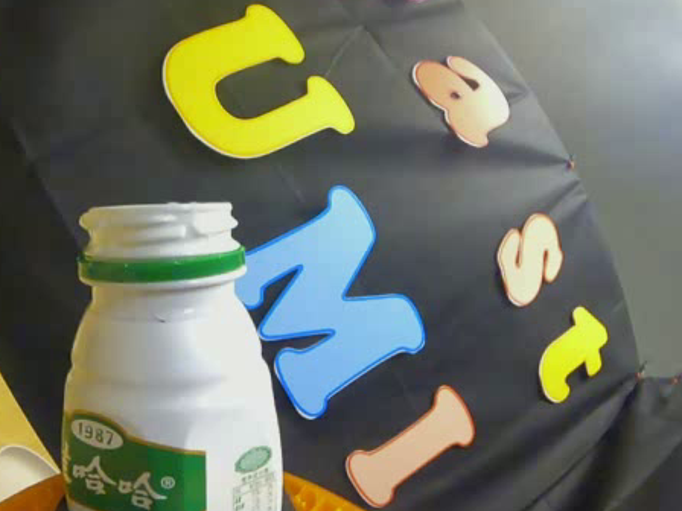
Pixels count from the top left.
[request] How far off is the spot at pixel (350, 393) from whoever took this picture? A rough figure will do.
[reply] about 93 cm
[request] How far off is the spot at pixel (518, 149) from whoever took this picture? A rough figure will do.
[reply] about 119 cm
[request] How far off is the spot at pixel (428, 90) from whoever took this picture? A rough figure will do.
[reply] about 114 cm
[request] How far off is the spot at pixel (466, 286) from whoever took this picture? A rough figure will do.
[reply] about 106 cm
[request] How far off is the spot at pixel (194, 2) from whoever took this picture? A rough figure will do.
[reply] about 100 cm
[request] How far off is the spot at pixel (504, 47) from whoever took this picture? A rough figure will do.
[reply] about 130 cm
